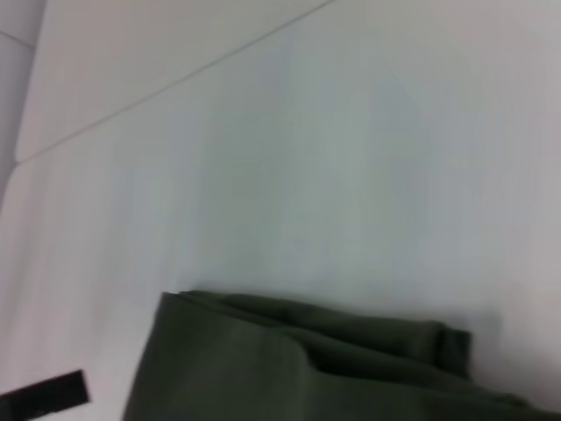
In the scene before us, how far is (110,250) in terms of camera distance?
49.3cm

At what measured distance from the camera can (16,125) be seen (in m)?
0.79

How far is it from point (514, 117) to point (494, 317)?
9.5 cm

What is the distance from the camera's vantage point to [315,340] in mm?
250

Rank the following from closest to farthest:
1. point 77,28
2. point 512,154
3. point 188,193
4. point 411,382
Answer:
point 411,382 < point 512,154 < point 188,193 < point 77,28

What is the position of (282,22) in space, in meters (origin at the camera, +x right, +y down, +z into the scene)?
(-0.003, -0.142, 0.401)

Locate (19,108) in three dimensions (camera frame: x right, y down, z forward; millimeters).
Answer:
(-394, -153, 794)

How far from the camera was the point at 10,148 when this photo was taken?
30.49 inches

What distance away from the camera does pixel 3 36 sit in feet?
2.61

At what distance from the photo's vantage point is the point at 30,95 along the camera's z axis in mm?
783

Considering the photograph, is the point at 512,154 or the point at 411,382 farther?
the point at 512,154

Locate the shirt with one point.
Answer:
[290, 369]

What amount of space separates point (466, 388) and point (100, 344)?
0.35 metres

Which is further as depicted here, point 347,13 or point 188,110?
point 188,110

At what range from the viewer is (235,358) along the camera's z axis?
30.2 centimetres

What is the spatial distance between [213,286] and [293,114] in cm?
13.2

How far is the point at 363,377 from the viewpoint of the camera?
8.95 inches

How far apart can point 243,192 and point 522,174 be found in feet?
0.64
